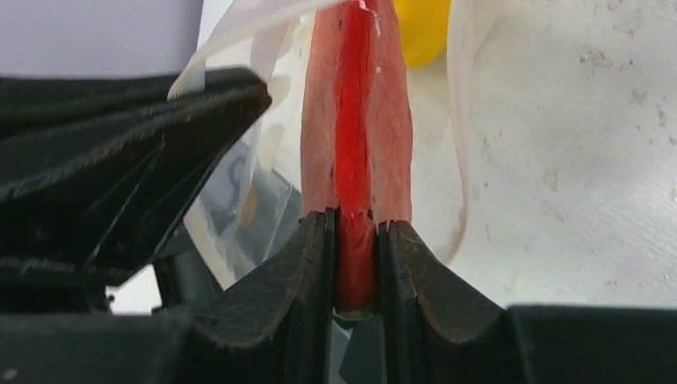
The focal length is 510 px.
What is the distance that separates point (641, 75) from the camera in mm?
272

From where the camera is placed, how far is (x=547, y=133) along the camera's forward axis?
1.044 feet

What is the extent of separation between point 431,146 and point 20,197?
0.299 meters

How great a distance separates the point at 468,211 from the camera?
373 mm

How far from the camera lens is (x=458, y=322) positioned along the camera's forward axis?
7.2cm

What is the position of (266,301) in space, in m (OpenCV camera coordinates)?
(-0.011, 0.017, 0.084)

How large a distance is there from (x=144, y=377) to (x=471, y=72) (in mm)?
351

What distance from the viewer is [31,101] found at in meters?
0.149

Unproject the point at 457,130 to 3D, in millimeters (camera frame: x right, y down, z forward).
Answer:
(88, -45, 369)

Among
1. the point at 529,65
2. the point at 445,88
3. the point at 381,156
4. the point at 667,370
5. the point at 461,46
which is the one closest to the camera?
the point at 667,370

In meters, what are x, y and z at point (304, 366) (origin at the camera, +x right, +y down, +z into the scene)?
(-0.004, 0.023, 0.069)

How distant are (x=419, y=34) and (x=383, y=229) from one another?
0.732 feet

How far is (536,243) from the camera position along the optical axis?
33.7cm

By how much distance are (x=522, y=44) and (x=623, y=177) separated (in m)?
0.105

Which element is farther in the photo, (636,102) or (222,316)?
(636,102)

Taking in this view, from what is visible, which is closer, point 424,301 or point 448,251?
point 424,301

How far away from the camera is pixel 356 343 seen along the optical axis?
49.1cm

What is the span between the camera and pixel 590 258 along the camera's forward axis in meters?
0.311

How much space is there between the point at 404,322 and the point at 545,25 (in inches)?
11.38

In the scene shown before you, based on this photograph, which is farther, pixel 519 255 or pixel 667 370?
pixel 519 255

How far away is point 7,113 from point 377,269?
0.110m

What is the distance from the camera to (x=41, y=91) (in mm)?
152

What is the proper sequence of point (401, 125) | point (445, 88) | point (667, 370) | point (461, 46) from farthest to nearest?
point (445, 88) > point (461, 46) > point (401, 125) > point (667, 370)
